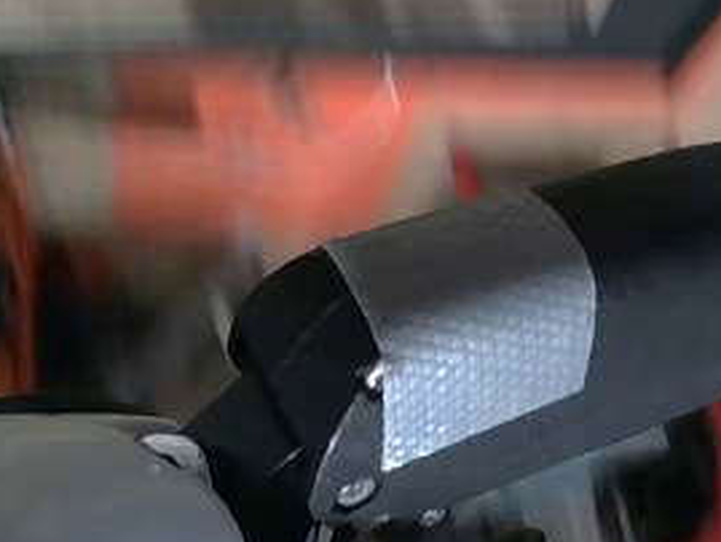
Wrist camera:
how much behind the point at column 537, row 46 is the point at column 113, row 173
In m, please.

1.32

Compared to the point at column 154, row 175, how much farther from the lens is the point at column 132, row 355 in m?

0.55

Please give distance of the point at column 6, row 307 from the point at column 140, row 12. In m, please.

1.27

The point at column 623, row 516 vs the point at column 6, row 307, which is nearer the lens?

point at column 6, row 307

